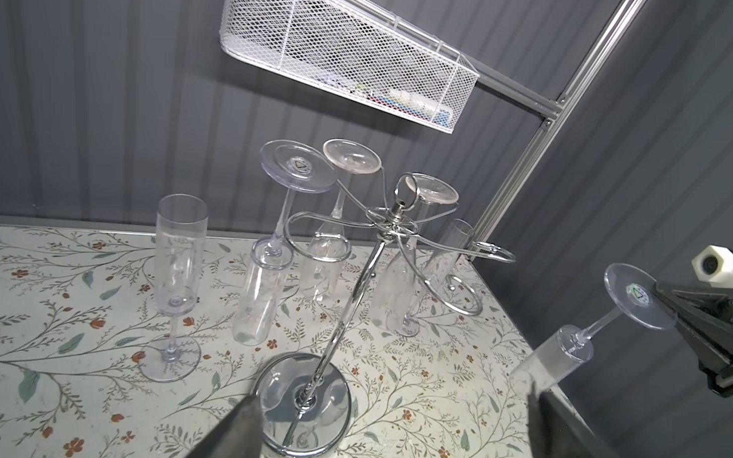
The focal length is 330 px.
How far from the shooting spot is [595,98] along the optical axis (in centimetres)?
75.5

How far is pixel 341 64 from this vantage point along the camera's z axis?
0.487 m

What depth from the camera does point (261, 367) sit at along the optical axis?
0.524 meters

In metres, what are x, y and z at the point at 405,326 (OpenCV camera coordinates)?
(0.086, 0.190, 0.692)

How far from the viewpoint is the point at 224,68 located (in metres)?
0.551

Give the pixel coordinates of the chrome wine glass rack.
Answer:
[304,410]

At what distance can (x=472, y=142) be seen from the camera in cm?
81.0

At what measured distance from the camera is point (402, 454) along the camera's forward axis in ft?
1.629

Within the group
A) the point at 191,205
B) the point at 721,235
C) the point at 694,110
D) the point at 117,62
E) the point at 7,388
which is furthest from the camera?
the point at 694,110

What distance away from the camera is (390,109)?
534mm

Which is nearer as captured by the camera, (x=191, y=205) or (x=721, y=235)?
(x=191, y=205)

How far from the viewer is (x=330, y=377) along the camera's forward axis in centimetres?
52.7

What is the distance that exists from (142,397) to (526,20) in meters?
0.878

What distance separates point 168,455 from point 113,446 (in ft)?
0.185

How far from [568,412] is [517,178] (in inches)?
36.97

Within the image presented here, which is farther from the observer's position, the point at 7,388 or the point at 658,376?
the point at 658,376

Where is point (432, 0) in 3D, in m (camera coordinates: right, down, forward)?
(0.120, -0.381, 0.574)

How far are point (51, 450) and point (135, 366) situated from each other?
0.101 m
